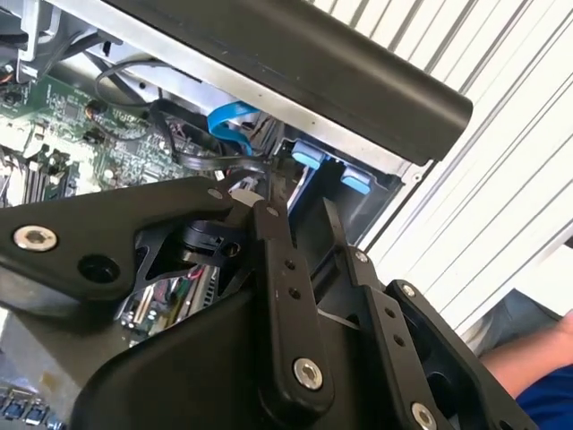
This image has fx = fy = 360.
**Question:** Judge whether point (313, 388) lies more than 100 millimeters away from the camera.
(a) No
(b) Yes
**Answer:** (a) No

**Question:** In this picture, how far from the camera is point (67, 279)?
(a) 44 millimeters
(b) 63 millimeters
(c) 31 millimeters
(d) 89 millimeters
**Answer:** (b) 63 millimeters

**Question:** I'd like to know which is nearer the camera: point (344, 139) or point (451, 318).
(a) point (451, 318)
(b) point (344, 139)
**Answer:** (b) point (344, 139)

